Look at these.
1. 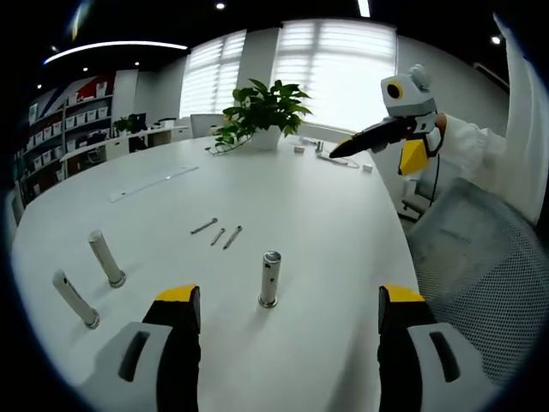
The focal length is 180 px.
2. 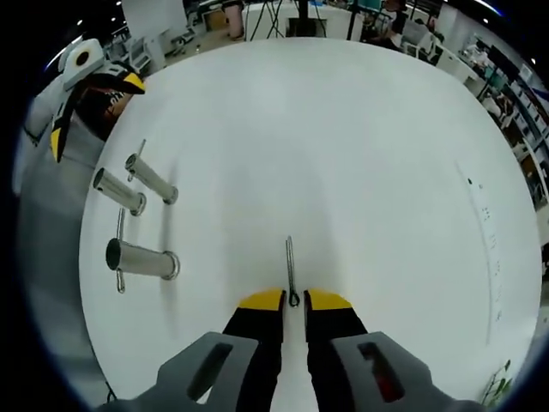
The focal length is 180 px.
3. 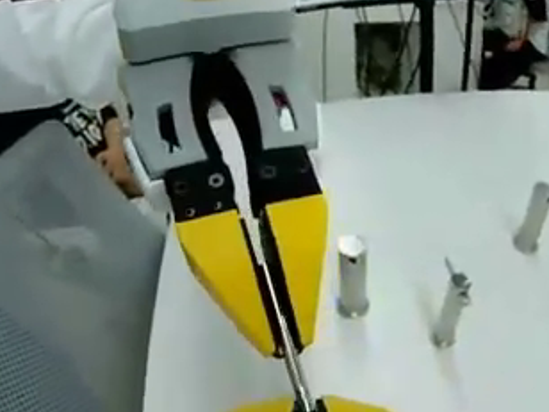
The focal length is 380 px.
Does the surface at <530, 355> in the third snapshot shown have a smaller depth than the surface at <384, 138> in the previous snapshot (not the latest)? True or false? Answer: false
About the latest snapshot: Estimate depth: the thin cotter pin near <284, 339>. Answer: roughly 0.108 m
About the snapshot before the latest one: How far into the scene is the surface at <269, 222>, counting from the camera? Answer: roughly 0.141 m
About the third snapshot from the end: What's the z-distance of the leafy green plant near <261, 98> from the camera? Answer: roughly 0.746 m
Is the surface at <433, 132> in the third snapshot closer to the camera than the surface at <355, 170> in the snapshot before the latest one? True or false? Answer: false
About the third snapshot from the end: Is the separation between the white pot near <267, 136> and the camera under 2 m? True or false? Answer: true
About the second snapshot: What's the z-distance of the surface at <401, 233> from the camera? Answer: roughly 0.135 m
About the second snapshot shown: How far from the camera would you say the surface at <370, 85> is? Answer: roughly 0.219 m
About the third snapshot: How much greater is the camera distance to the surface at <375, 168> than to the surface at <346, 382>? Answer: roughly 0.199 m
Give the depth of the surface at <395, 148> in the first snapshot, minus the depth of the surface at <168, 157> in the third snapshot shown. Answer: 1.770 m
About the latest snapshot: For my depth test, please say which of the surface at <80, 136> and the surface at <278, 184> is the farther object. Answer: the surface at <80, 136>
